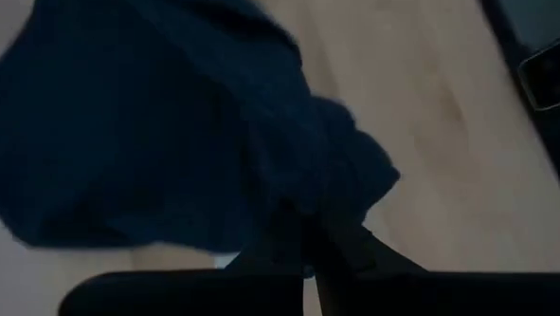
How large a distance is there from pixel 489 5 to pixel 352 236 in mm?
306

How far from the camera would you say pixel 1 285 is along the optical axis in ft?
0.709

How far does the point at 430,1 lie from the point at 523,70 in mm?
98

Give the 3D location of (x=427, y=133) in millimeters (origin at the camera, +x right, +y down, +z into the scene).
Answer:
(120, -20, 246)

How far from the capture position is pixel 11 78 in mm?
228

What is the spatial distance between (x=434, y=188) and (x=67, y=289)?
0.280 metres

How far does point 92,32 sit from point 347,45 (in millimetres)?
199

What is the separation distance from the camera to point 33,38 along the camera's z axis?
0.759 ft

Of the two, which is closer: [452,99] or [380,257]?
[380,257]

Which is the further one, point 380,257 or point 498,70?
point 498,70

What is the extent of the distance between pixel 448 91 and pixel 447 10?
0.255 ft

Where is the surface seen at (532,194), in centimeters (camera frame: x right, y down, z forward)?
(20.2, 2.9, 23.8)

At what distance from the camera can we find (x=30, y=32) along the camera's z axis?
0.761 feet

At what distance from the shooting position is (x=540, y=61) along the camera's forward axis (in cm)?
23.4

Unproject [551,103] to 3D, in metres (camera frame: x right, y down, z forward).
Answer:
(0.216, -0.043, 0.236)

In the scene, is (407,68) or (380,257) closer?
(380,257)

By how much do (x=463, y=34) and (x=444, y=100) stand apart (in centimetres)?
6.6

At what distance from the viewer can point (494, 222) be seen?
0.763 feet

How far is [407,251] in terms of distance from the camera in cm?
22.7

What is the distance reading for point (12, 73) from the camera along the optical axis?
0.229 m

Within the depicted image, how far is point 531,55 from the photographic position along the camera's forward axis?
0.792 feet
